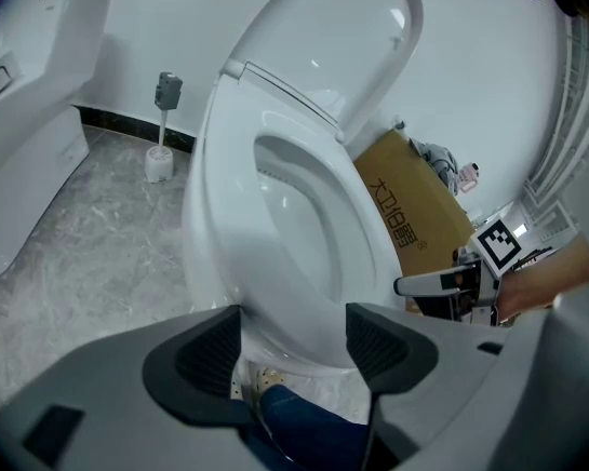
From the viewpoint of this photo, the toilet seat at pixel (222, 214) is nine centimetres away.
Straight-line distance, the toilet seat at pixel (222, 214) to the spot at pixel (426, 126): one hundred thirteen centimetres.
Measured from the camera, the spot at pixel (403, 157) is fifty-nine centimetres away.
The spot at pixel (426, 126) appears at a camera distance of sixty-five centimetres.
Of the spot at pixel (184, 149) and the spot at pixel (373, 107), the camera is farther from the spot at pixel (184, 149).
